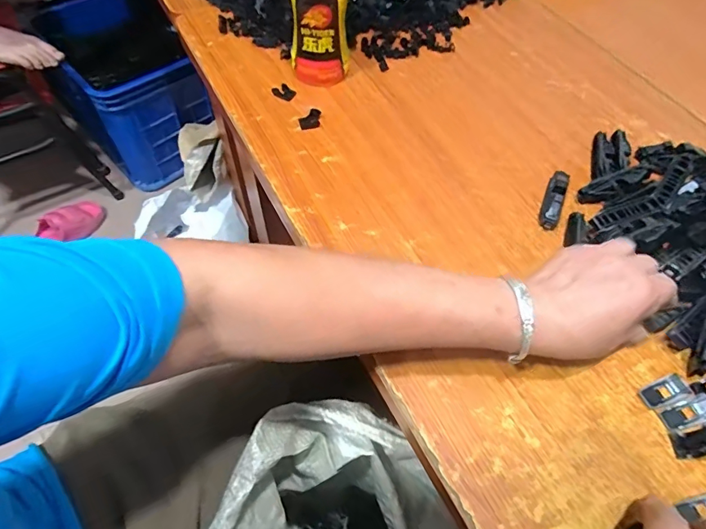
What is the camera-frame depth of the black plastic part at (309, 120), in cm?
50.7
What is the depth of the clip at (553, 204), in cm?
45.5
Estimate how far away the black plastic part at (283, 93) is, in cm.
53.1
